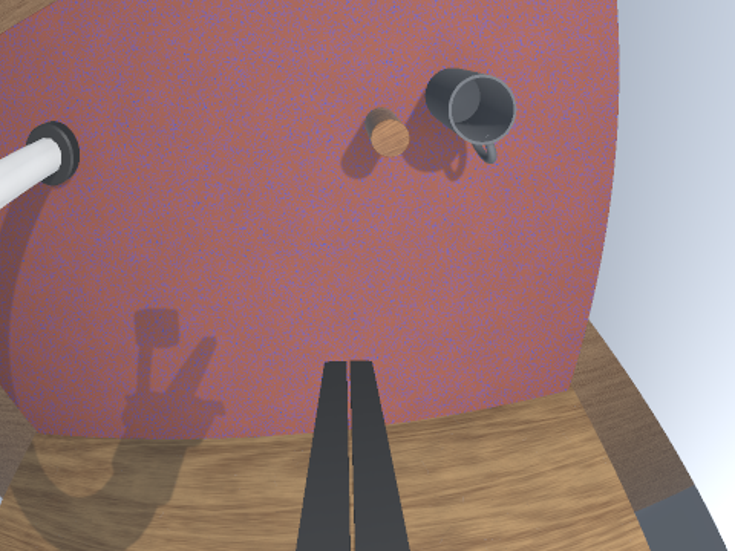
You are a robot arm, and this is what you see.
In camera coordinates, the mug at (x=472, y=107) has a depth of 45.7 cm.
Relative to the camera, the cylinder at (x=386, y=132) sits at a depth of 38.8 cm.
The photo places pixel (x=230, y=262) at a depth of 54.8 cm.
Checking pixel (x=189, y=75) against pixel (x=23, y=251), the one with less depth is pixel (x=189, y=75).
The scene depth at pixel (x=231, y=469) is 69.2 cm.
In terms of distance to the camera, between pixel (x=545, y=446) and pixel (x=717, y=216) the larger belongs to pixel (x=545, y=446).
Pixel (x=642, y=81) sits 57.6 cm from the camera.
